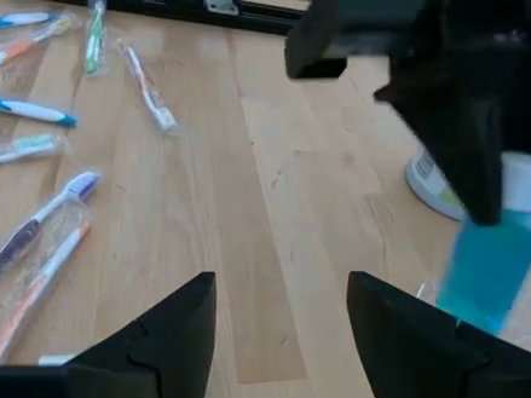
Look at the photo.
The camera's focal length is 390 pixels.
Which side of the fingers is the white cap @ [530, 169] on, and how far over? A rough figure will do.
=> I'd say 11 centimeters to the right.
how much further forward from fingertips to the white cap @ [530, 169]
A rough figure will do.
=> Around 7 centimeters to go.
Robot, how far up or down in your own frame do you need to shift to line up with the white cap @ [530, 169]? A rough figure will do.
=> Offset is 2 centimeters up.
